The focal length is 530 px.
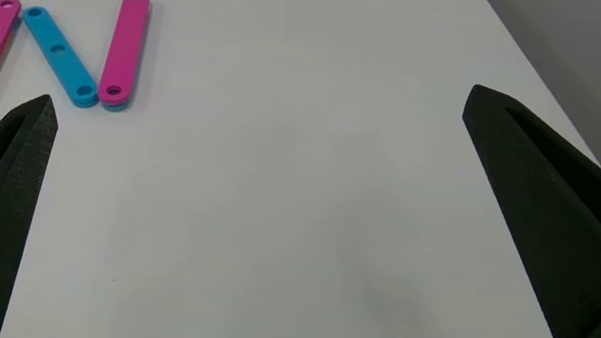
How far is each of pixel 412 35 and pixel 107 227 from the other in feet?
0.895

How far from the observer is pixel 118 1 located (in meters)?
0.394

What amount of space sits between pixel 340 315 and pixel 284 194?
72 mm

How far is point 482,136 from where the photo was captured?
0.411ft

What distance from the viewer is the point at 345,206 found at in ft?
0.959

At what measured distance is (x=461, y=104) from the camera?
0.365m

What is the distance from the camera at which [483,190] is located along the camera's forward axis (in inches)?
12.42

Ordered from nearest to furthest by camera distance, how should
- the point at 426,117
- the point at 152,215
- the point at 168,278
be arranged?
the point at 168,278 < the point at 152,215 < the point at 426,117

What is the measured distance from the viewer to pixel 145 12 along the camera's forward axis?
37.1 cm

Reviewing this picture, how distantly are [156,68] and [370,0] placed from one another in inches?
7.76

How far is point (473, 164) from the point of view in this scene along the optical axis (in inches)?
12.94

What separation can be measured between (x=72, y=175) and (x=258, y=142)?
0.108 meters

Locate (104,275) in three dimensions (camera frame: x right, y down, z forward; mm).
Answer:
(-92, 50, 242)

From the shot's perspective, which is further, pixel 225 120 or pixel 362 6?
pixel 362 6

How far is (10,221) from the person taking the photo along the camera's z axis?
9.2cm

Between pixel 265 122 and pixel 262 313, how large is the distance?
0.125 metres

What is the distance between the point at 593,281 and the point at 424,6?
39.1 centimetres

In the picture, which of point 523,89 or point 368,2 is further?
point 368,2

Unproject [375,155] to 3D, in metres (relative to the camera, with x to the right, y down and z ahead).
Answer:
(0.042, -0.008, 0.321)

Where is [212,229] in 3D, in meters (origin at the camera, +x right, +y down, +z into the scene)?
(-0.045, 0.030, 0.269)

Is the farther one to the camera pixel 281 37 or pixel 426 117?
pixel 281 37

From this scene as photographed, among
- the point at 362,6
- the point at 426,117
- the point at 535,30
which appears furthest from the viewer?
the point at 535,30

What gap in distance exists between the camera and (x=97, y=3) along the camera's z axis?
38.9 centimetres
